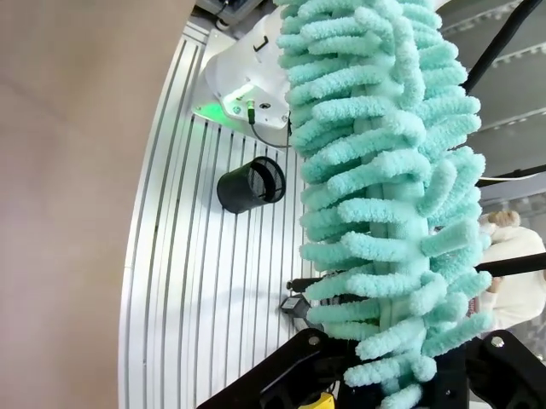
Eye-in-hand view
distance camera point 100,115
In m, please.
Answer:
0.214
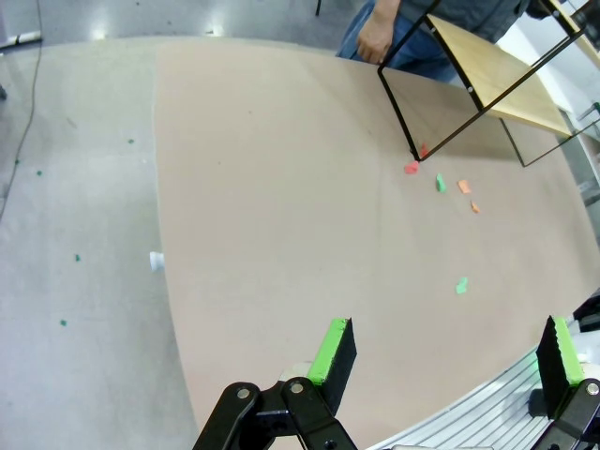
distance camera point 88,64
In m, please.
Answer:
1.118
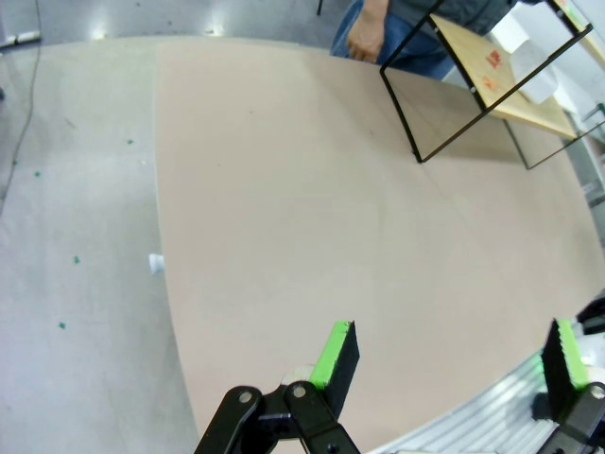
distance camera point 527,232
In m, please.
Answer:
0.678
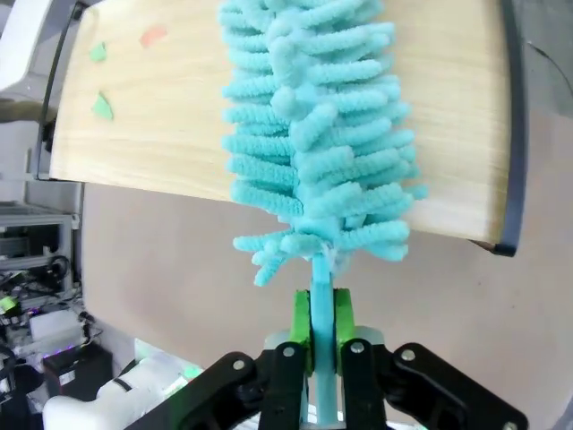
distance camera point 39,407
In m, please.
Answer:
1.773
